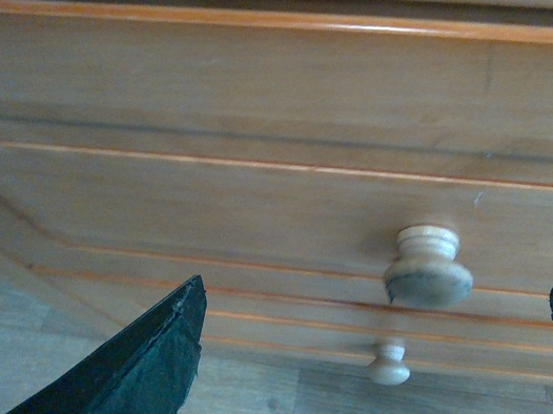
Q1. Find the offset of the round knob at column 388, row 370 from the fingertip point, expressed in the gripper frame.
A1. The move is 2.3 cm to the right, 14.8 cm down and 8.7 cm forward.

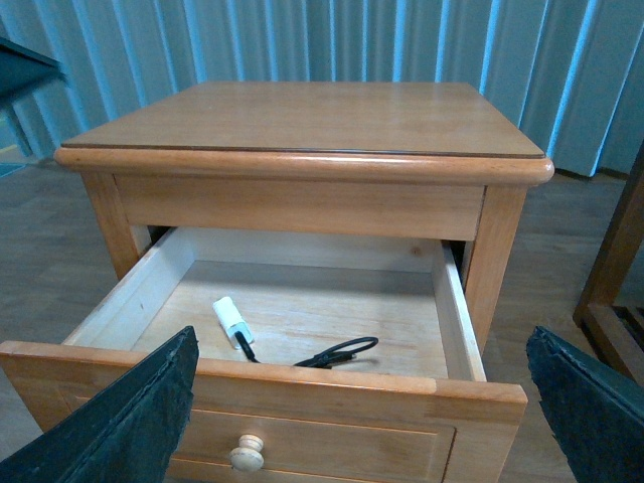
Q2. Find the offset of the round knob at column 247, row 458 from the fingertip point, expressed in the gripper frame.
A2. The move is 6.2 cm to the left, 20.4 cm down and 9.4 cm forward.

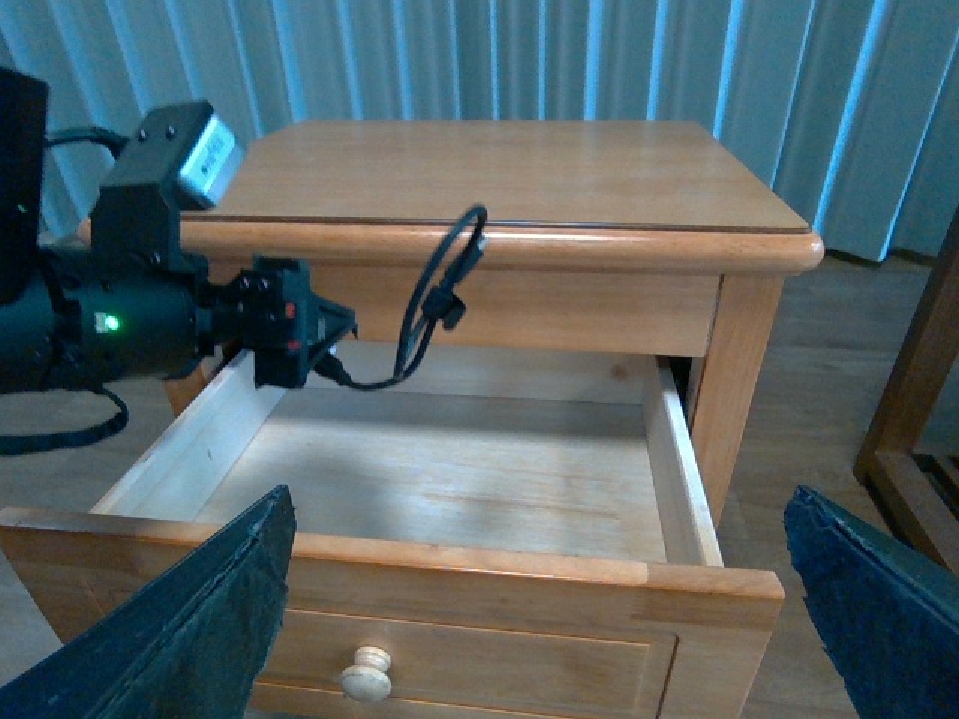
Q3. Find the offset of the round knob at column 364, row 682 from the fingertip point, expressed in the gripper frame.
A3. The move is 6.4 cm to the left, 20.4 cm down and 9.4 cm forward.

